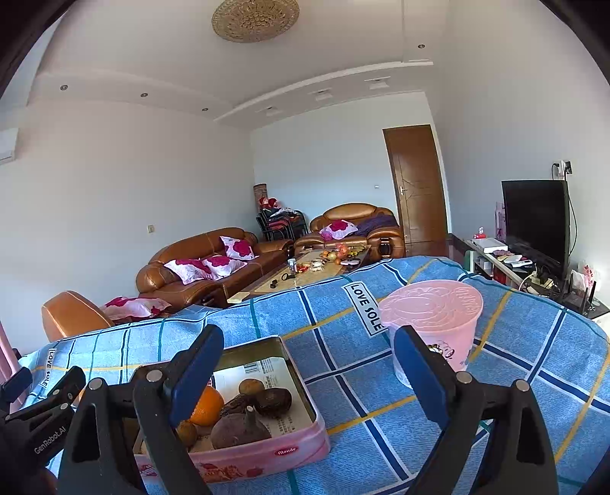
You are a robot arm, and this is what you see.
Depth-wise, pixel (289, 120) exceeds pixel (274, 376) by 375cm.
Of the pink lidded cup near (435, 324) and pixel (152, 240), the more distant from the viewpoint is pixel (152, 240).
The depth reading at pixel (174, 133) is 260cm.
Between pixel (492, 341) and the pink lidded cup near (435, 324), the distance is 11cm.
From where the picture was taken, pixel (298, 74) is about 261cm away.
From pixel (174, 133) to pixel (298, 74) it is 200cm.
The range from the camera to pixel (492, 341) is 19cm.
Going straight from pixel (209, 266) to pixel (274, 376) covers 235cm.
